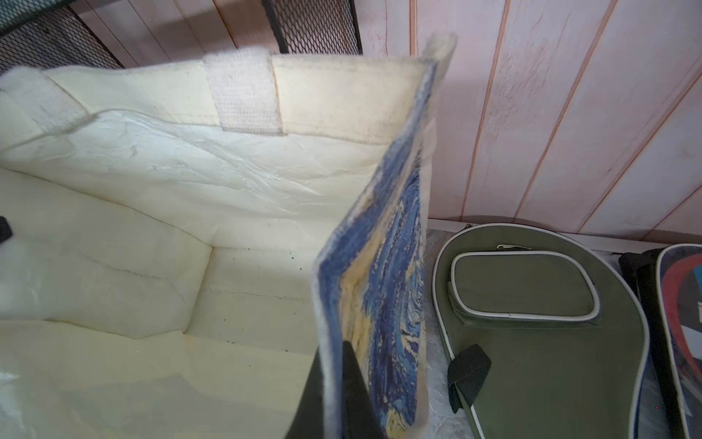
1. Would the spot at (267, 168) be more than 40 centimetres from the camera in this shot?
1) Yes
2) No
2
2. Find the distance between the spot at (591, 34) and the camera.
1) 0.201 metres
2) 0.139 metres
1
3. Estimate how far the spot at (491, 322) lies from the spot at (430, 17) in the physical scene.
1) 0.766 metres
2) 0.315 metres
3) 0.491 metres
2
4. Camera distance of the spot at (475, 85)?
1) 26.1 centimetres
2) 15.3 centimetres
1
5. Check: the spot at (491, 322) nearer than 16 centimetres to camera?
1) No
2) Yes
1
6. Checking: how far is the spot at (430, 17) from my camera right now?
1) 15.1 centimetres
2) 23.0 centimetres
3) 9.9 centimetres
2
